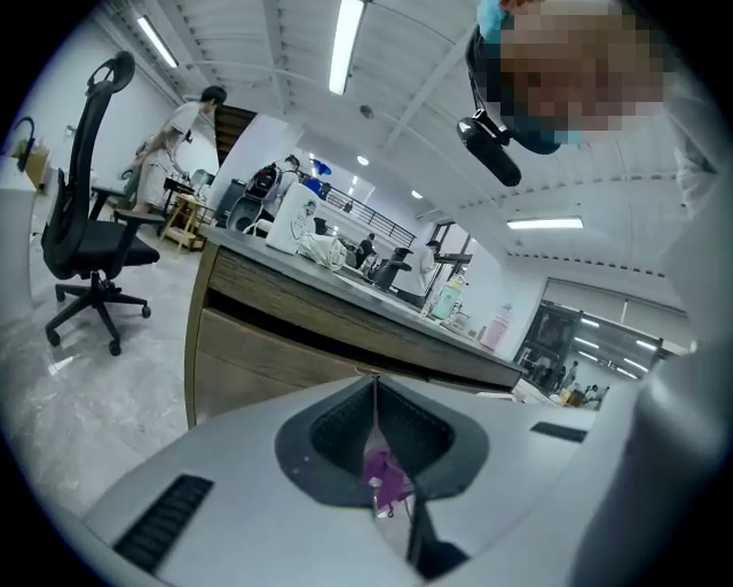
Prompt: how much farther is the point at (485, 320) compared to the point at (483, 196)
(in metres)
Response: Approximately 1.35 metres

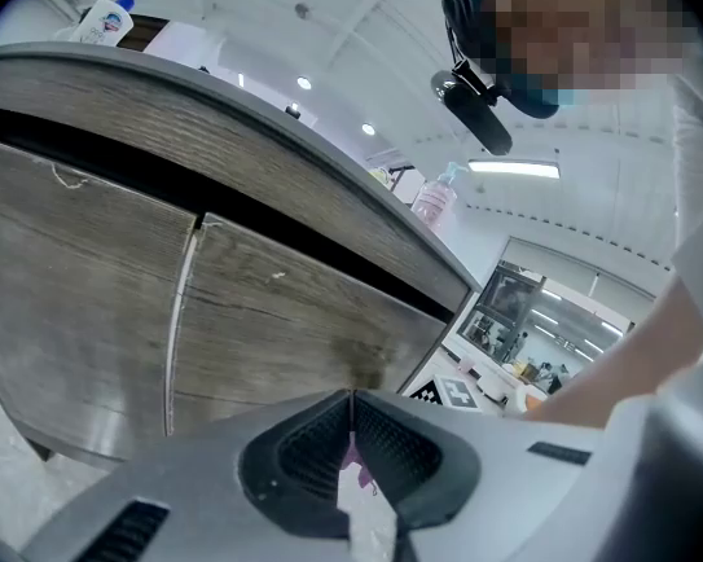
Prompt: how much farther is the point at (505, 280) compared to the point at (424, 143)
(in metres)
Response: Approximately 0.44 metres

